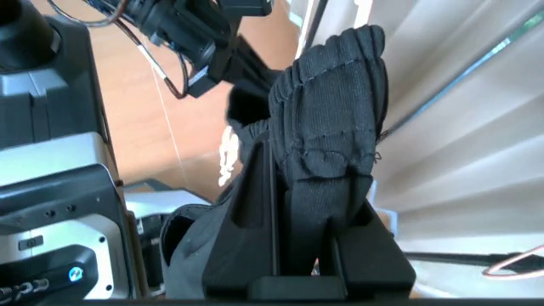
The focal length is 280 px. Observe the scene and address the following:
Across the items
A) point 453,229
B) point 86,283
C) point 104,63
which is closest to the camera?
point 86,283

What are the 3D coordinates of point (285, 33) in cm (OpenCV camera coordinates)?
(8.6, -71.6, 165.6)

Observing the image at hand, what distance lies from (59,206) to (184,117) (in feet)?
3.397

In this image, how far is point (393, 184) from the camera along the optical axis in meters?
1.176

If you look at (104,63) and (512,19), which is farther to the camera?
(104,63)

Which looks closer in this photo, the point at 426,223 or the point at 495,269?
the point at 495,269

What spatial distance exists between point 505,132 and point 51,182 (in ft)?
2.922

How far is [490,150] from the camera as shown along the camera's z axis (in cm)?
66.5

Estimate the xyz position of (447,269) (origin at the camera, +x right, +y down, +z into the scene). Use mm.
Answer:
(677, 453, 1042)

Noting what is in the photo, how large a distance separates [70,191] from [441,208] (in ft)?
3.573

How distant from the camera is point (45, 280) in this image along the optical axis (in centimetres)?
35.1

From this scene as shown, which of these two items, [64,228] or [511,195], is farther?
[511,195]

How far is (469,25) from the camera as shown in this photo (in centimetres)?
63.3

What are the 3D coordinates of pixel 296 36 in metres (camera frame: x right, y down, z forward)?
(0.152, -0.690, 1.643)

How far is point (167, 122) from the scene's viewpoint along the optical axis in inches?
53.44

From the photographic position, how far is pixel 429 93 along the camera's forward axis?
77.5cm

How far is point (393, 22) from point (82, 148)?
88.9 cm

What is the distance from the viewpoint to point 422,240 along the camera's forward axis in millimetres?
1050

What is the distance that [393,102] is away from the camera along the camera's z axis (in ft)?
3.202

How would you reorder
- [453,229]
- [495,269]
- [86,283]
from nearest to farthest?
1. [86,283]
2. [495,269]
3. [453,229]

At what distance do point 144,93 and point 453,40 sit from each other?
4.285 ft

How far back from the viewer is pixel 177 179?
128.4 cm

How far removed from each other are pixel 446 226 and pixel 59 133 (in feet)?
3.566
